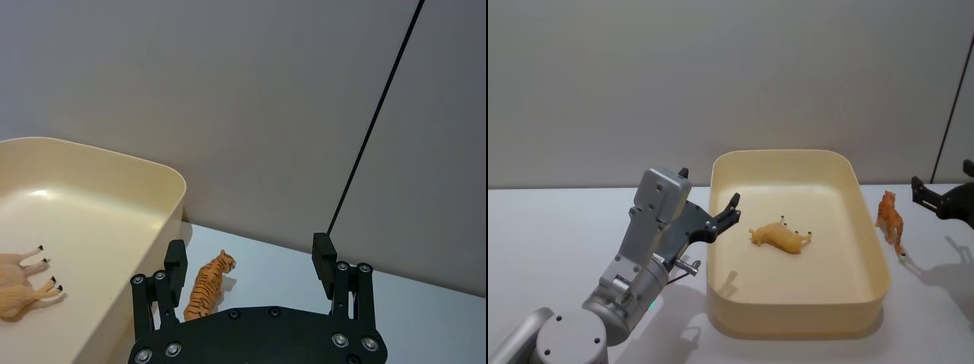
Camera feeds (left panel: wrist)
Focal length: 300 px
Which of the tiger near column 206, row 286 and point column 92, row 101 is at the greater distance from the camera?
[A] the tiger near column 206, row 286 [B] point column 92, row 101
B
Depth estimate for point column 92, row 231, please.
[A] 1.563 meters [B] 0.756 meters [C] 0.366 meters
C
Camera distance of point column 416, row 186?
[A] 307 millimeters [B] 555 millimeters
A
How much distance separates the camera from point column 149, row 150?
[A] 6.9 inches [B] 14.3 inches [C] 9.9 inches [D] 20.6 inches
B
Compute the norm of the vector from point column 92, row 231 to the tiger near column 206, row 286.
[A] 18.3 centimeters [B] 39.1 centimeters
A
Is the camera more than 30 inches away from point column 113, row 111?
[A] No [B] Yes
A
